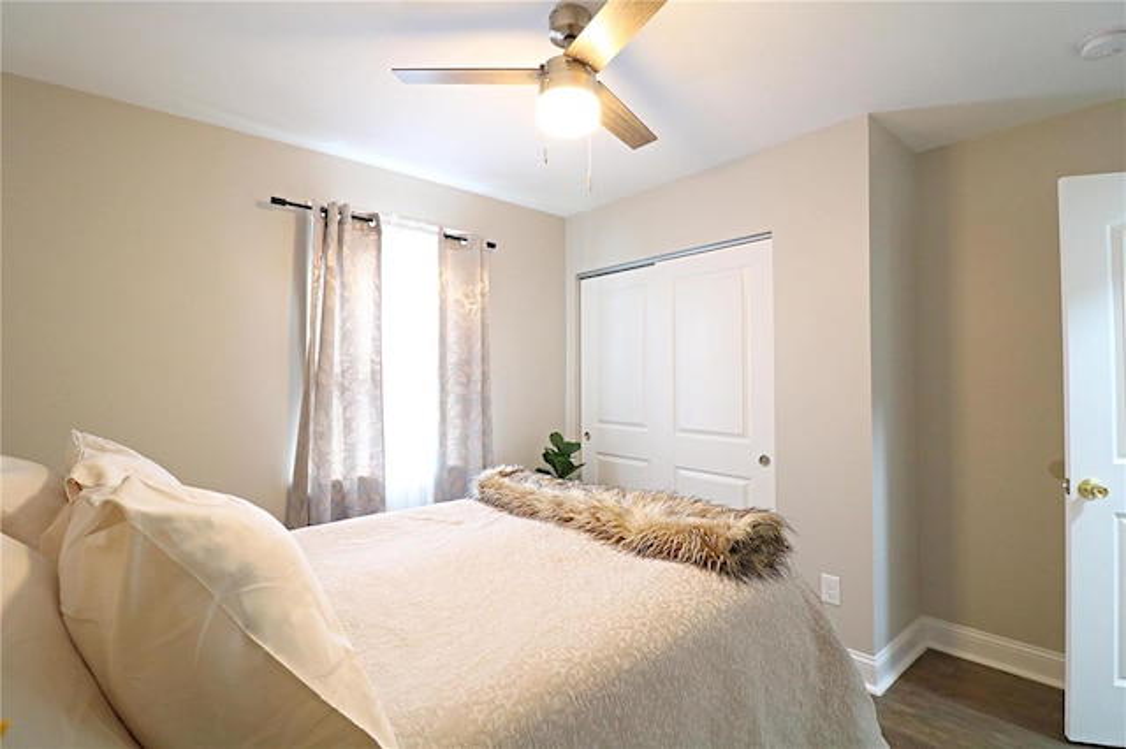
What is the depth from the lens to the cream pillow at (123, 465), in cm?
97.3
